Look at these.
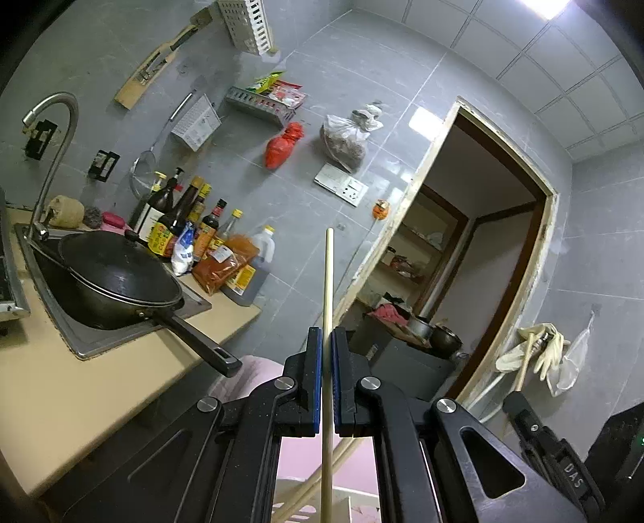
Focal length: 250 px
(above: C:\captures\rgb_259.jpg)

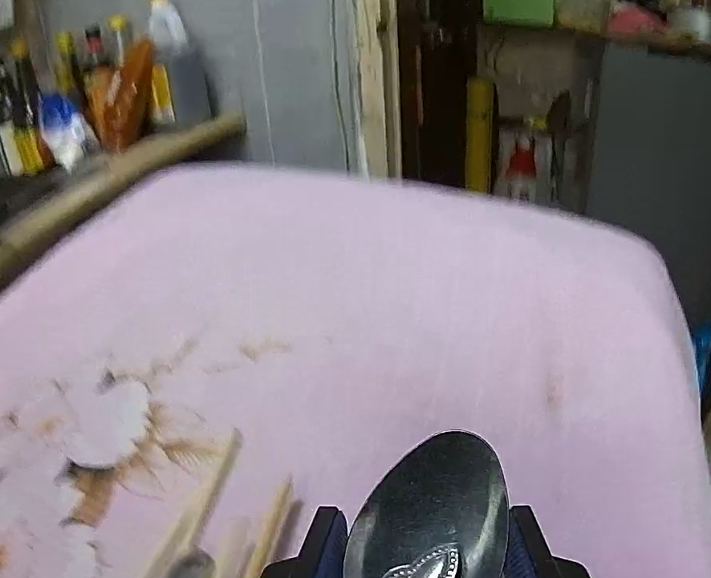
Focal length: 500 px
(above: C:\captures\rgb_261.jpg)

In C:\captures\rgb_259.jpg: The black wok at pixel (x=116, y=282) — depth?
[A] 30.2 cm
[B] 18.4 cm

[A] 30.2 cm

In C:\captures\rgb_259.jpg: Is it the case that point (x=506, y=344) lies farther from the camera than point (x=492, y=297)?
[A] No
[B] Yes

[A] No

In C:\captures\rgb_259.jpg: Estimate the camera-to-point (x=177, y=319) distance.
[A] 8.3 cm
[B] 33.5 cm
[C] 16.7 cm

[B] 33.5 cm

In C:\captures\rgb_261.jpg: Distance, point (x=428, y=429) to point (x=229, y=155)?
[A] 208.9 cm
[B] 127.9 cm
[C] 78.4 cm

[C] 78.4 cm

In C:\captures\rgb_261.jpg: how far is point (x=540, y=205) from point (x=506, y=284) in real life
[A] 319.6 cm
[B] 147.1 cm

[B] 147.1 cm

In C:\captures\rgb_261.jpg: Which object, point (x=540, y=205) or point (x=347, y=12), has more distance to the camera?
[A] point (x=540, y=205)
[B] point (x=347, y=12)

[A] point (x=540, y=205)

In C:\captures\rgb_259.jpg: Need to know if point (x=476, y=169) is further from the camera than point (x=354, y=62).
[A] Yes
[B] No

[A] Yes

